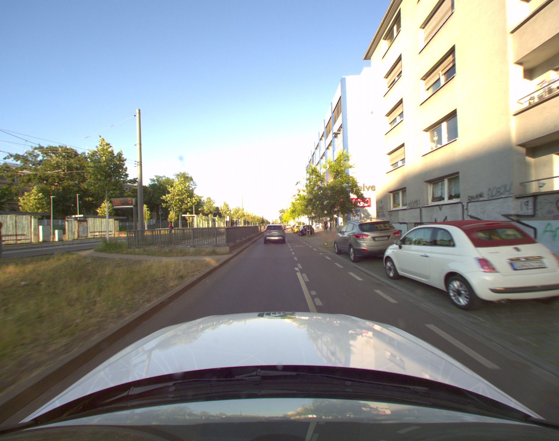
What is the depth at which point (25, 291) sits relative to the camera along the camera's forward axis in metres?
5.24

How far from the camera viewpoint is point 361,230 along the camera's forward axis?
891cm

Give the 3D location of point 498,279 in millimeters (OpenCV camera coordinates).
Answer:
(3443, 918, 3747)

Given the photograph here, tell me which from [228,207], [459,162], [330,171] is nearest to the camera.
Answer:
[459,162]

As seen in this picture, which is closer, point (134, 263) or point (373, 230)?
point (373, 230)

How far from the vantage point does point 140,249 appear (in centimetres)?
1196

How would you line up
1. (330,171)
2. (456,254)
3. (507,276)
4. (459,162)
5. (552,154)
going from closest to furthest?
(507,276) < (456,254) < (552,154) < (459,162) < (330,171)

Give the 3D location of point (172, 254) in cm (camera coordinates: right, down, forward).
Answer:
(-550, 172, 1174)

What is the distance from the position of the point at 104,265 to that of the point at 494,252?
37.0ft

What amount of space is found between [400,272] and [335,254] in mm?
5948

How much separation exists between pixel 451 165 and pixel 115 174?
679 inches

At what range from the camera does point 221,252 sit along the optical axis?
12.1 m

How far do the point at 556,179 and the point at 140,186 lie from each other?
2086 centimetres

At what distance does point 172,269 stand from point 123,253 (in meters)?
5.61

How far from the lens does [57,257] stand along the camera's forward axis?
962cm

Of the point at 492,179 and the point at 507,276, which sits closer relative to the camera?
the point at 507,276

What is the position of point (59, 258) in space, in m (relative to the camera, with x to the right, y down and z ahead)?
(-9.37, 1.58, 9.61)

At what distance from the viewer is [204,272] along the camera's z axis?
7341 millimetres

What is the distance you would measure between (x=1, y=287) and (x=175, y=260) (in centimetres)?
457

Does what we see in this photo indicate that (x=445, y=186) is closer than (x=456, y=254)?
No

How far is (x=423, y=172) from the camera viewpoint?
42.5 feet

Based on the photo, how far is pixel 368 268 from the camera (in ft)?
26.3

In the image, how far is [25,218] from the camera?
20.7 meters
